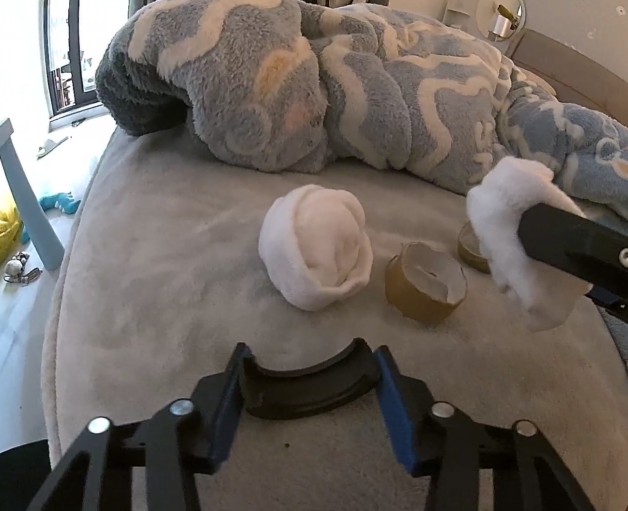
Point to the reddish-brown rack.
No reddish-brown rack in view, so I can't say.
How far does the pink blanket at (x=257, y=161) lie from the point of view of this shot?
This photo doesn't show any pink blanket.
Does the spot at pixel (x=314, y=124) or the spot at pixel (x=267, y=381) sit farther from the camera?
The spot at pixel (x=314, y=124)
Is there a fluffy blue blanket in this image? Yes or no?
Yes
Report the point-to-point distance between the spot at pixel (x=131, y=76) and the spot at pixel (x=176, y=239).
5.0 inches
